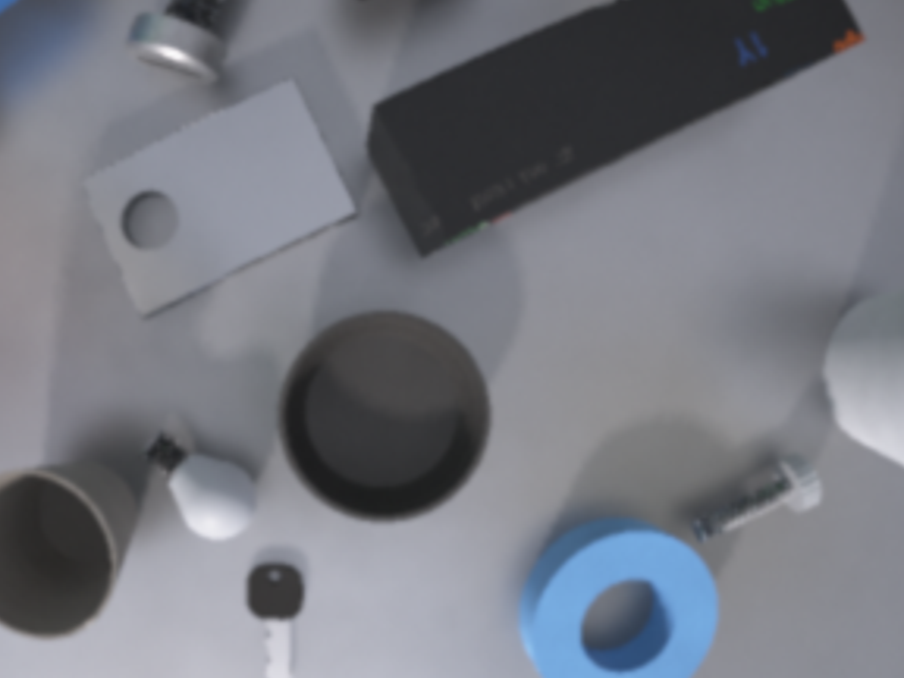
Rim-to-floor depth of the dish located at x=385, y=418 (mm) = 16
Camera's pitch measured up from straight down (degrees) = 8
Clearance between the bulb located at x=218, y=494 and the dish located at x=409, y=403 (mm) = 14
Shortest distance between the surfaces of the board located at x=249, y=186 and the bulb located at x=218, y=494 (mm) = 33
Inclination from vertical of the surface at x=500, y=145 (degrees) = 90
